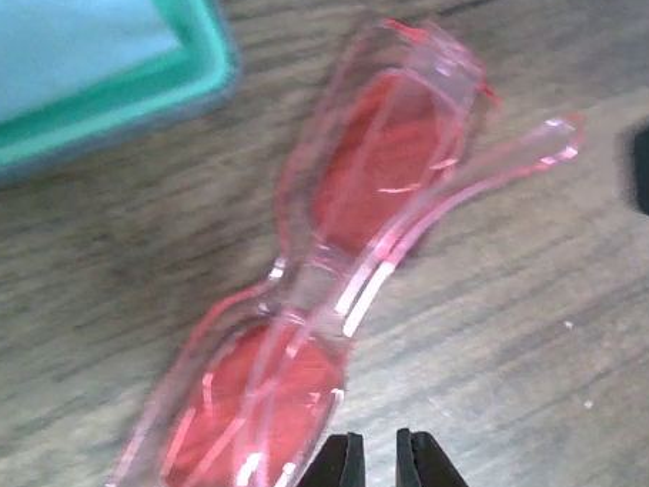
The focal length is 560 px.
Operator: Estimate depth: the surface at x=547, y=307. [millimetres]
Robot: Approximately 169 mm.
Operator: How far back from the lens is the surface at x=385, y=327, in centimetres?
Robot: Maybe 15.9 cm.
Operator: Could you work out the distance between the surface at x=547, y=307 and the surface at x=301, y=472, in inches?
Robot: They're about 3.5 in apart.
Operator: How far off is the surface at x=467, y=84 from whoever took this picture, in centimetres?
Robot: The surface at x=467, y=84 sits about 16.1 cm away.
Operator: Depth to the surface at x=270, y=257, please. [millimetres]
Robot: About 152 mm.
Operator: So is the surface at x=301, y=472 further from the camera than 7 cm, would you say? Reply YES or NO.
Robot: YES
